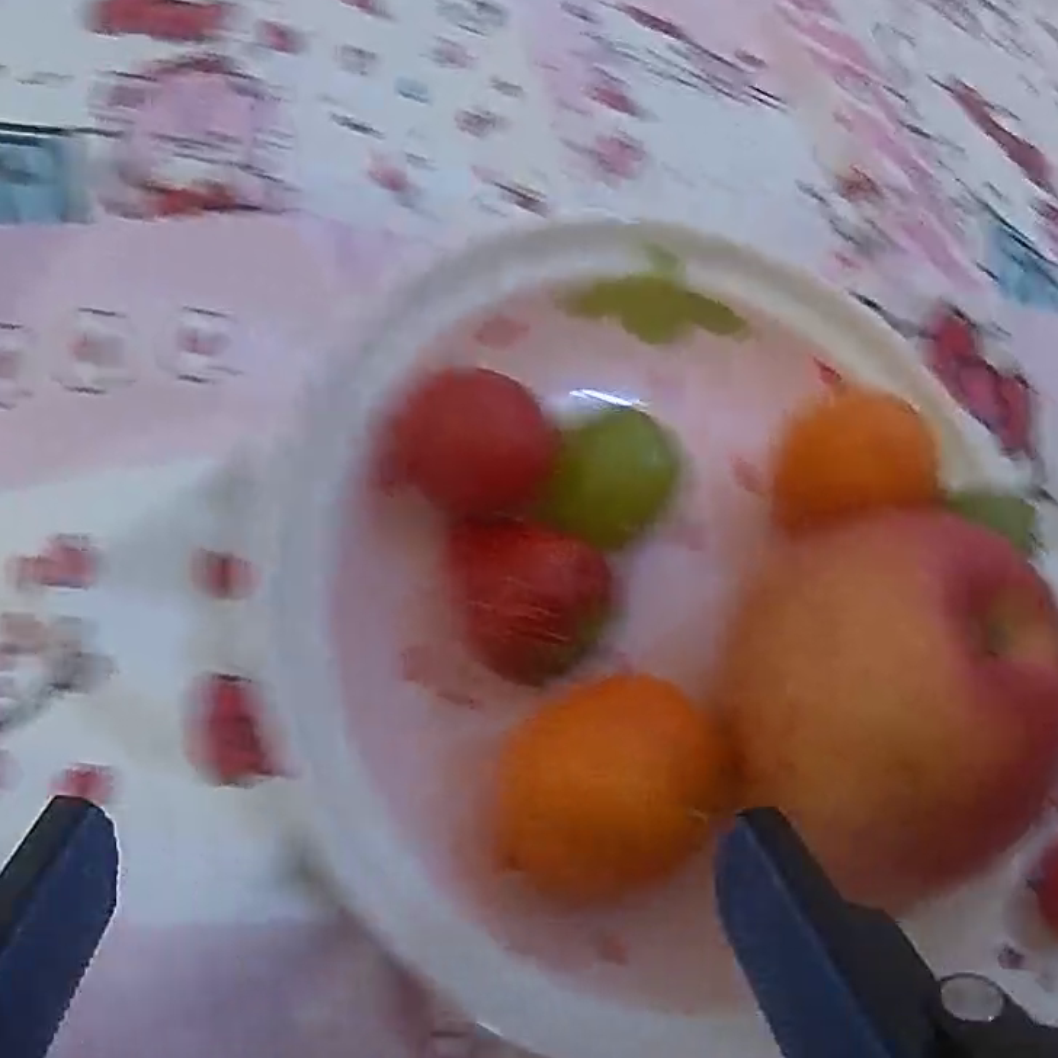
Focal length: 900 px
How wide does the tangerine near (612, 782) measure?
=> roughly 4.6 cm
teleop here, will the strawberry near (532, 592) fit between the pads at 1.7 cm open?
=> no
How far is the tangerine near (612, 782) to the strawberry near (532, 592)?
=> roughly 4.0 cm
